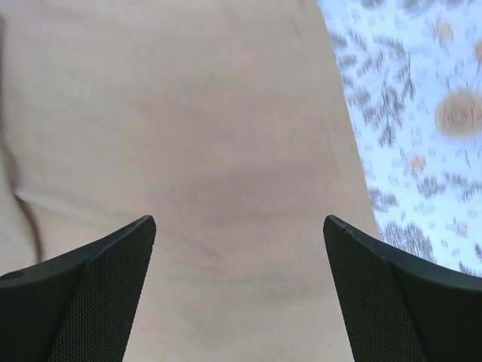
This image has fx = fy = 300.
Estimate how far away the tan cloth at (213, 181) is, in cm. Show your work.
Physical span ≈ 30.4 cm
Edges: (21, 181), (364, 181)
Apparent span = 364 − 21 = 343 px
Distance from the camera = focal length × physical span / apparent span = 300 × 30.4 / 343 = 26.6 cm
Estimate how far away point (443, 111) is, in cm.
24.1
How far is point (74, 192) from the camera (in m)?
0.264
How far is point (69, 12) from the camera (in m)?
0.253
